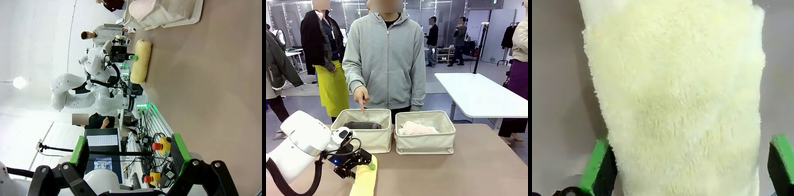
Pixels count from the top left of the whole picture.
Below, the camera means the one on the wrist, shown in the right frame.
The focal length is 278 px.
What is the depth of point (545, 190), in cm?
13.2
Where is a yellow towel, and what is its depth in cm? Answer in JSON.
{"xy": [680, 123], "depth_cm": 10.3}
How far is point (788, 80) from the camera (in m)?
0.264
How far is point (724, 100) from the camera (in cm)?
10.7
